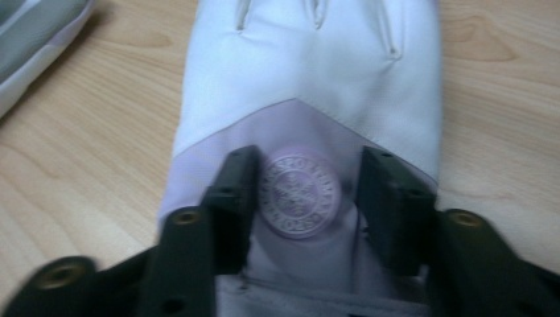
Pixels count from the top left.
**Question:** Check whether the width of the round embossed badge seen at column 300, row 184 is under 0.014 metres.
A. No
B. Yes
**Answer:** A

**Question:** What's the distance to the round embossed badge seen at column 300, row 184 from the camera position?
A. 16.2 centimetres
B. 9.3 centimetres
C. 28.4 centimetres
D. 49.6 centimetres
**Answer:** B

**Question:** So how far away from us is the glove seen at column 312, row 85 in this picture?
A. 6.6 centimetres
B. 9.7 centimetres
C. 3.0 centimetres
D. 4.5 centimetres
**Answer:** B

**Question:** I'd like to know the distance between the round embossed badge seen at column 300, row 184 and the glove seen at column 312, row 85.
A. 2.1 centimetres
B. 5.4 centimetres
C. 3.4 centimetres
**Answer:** C

